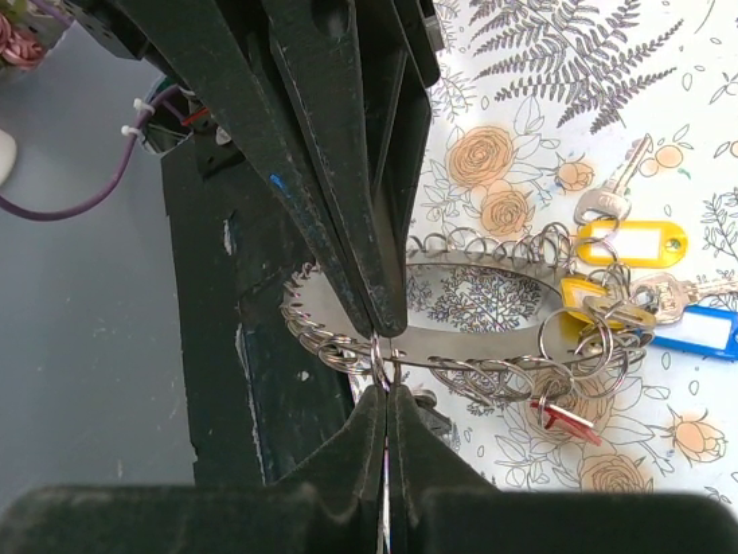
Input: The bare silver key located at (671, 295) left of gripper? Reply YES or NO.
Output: NO
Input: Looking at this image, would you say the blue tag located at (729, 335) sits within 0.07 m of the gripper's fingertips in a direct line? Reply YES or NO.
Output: NO
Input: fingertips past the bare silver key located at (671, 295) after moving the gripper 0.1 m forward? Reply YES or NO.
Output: YES
